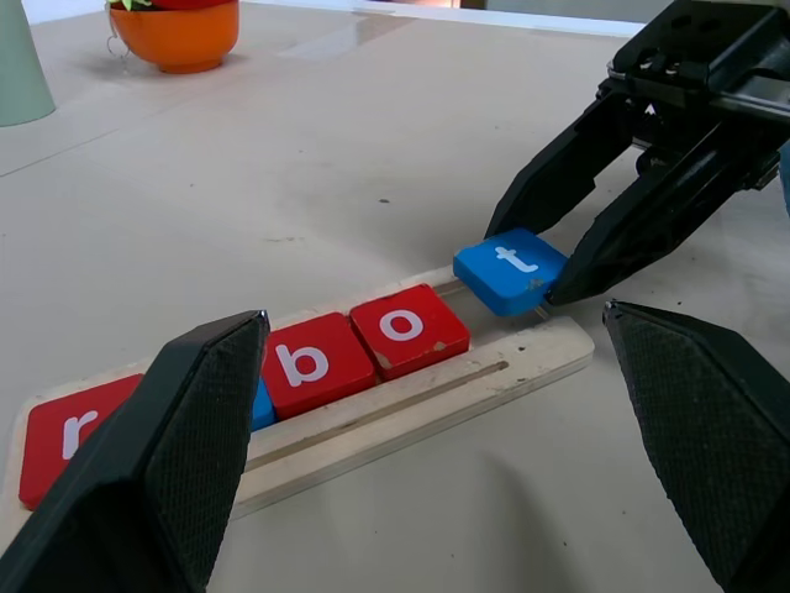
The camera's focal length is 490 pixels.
Which direction, left or right in the image, do you nudge the blue block at (509, 271) to move it farther from the red letter block at (62, 423)?
A) left B) right
B
From the camera's view, which side of the red tile at (410, 332) should I push, right or left, to slide it away from the red letter block at (62, 423)?
A) left B) right
A
